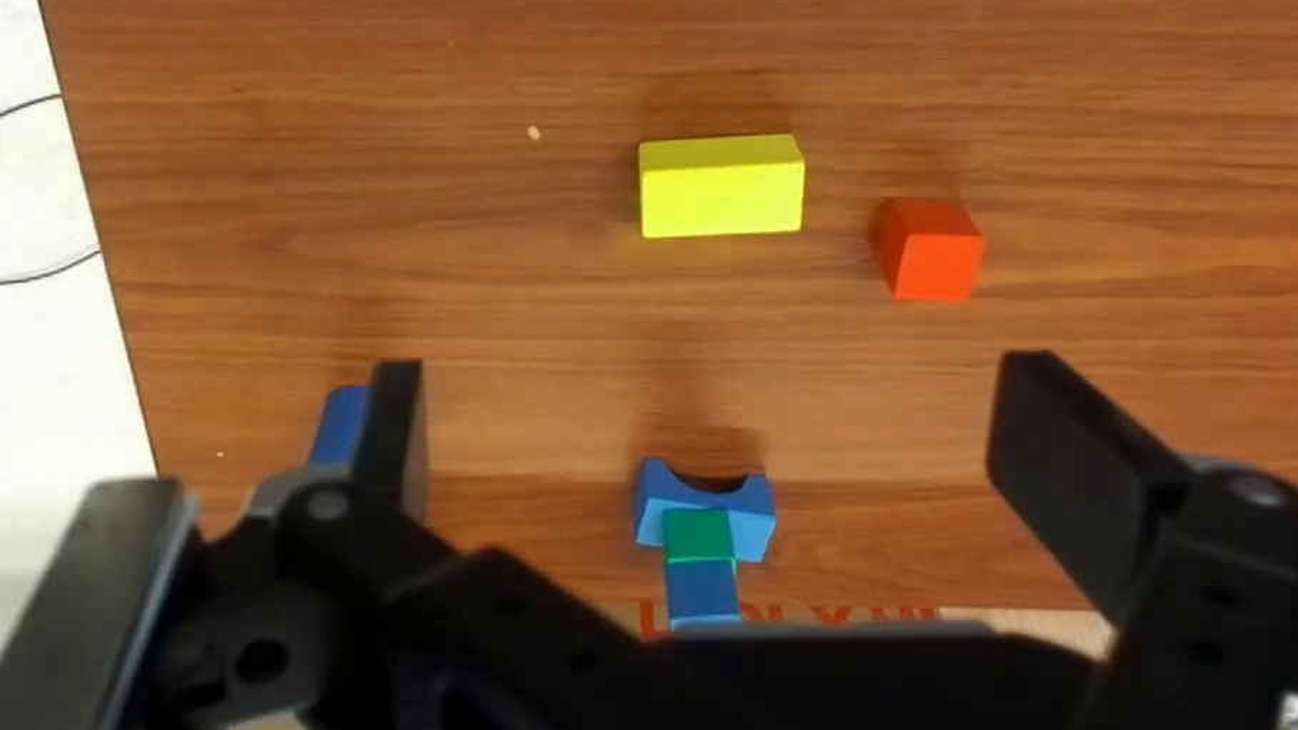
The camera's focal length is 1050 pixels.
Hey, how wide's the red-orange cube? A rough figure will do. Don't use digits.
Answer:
Four centimetres.
